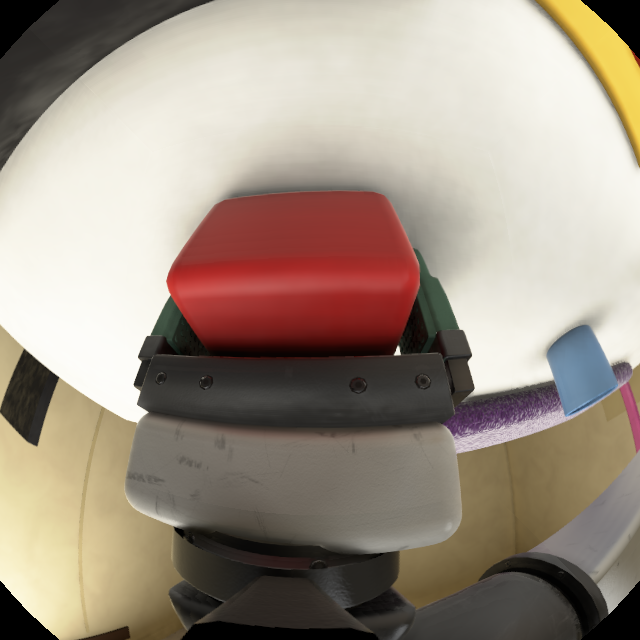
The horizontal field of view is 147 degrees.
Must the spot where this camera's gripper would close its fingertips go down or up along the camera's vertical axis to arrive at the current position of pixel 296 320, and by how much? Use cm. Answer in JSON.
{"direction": "down", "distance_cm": 2.2}

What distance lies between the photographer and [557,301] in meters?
0.13

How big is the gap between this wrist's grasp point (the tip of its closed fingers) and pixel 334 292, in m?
0.07

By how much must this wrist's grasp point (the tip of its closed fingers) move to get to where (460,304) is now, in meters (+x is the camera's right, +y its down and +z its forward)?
(0.098, 0.012, 0.012)

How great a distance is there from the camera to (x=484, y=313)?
14.7cm

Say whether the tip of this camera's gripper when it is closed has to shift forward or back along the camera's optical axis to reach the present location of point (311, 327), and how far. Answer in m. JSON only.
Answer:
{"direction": "back", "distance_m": 0.058}

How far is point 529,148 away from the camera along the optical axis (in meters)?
0.06

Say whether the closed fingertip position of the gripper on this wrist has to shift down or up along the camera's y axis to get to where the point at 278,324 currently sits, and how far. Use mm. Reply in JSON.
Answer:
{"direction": "down", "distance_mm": 23}

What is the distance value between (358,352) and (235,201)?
7.2cm

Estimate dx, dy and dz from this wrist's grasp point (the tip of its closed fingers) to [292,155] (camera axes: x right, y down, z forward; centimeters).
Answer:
(-0.2, -4.0, -5.0)

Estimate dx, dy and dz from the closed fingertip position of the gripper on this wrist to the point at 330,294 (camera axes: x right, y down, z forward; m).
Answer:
(0.011, 0.016, -0.068)

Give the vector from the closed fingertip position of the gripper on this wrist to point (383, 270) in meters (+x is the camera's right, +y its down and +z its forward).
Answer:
(0.024, 0.010, -0.071)

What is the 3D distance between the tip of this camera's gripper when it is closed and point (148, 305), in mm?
116

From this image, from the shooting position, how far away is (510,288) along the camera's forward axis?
127 mm

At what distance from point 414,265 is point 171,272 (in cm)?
6.6

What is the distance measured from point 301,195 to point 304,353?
0.06 m

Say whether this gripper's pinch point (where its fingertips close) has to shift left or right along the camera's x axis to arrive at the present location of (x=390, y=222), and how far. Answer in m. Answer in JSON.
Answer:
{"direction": "right", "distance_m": 0.030}

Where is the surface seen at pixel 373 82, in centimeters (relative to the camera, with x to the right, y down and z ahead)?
(1.8, -8.0, 5.5)

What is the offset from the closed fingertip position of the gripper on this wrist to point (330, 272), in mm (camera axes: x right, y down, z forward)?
(11, 11, -71)

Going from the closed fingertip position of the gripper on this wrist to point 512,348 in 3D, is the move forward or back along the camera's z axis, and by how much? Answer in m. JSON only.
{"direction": "forward", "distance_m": 0.055}
